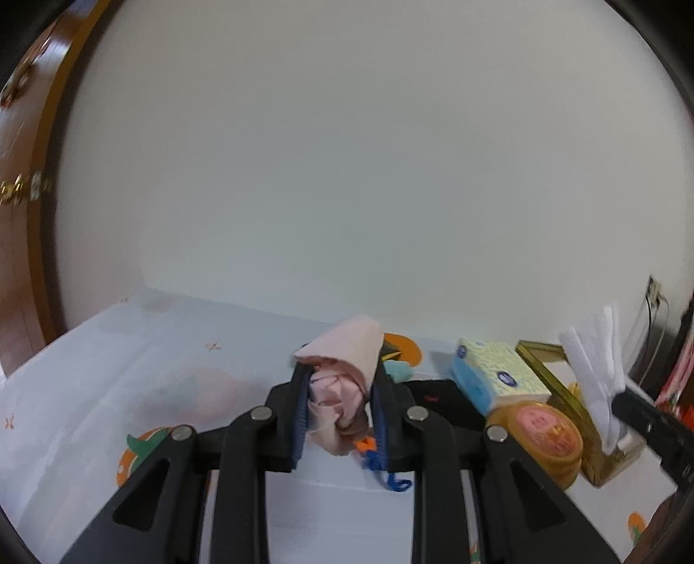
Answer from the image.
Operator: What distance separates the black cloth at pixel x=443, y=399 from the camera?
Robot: 25.2cm.
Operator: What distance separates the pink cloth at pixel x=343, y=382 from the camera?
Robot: 8.6cm.
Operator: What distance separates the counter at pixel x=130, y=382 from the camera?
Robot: 19.6cm.
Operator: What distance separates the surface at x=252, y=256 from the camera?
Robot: 38.9cm.
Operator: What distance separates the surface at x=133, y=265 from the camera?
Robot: 39.0cm.
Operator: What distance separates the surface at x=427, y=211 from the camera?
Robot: 36.2cm.
